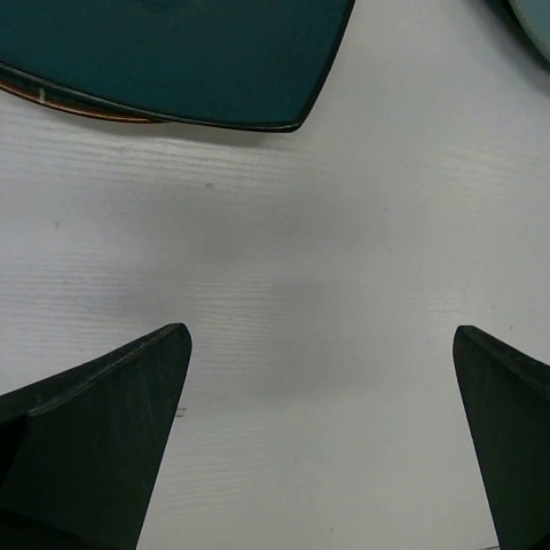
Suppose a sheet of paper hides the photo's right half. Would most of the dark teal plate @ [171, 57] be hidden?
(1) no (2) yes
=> (1)
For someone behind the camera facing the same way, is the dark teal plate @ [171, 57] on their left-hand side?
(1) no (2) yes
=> (2)
